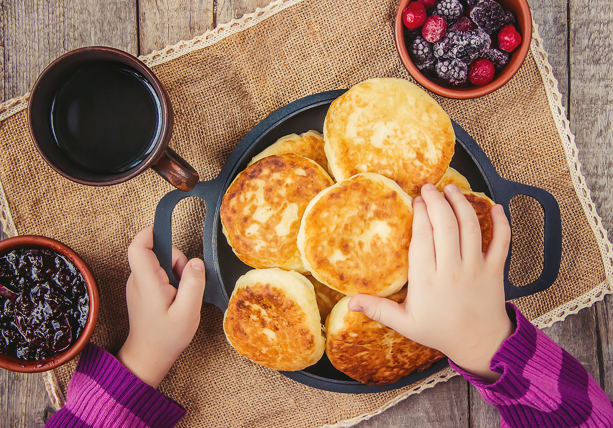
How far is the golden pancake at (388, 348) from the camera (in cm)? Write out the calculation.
Edges: (331, 310), (427, 368)
Physical size ≈ 7.5 cm
Size in the image = sqrt((427 - 331)^2 + (368 - 310)^2) = 112 px
Focal length ≈ 1000 px
Depth = focal length * physical size / size in the image = 1000 * 7.5 / 112 = 67.0 cm
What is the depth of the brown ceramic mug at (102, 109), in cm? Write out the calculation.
Edges: (38, 77), (198, 180)
Physical size ≈ 12.6 cm
Size in the image = sqrt((198 - 38)^2 + (180 - 77)^2) = 190 px
Depth = focal length * physical size / size in the image = 1000 * 12.6 / 190 = 66.3 cm
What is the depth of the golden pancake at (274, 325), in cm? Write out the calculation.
Edges: (276, 267), (276, 370)
Physical size ≈ 6.8 cm
Size in the image = 370 - 267 = 103 px
Depth = focal length * physical size / size in the image = 1000 * 6.8 / 103 = 66.0 cm
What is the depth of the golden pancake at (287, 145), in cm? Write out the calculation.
Edges: (248, 163), (327, 166)
Physical size ≈ 5.5 cm
Size in the image = sqrt((327 - 248)^2 + (166 - 163)^2) = 79 px
Depth = focal length * physical size / size in the image = 1000 * 5.5 / 79 = 69.6 cm
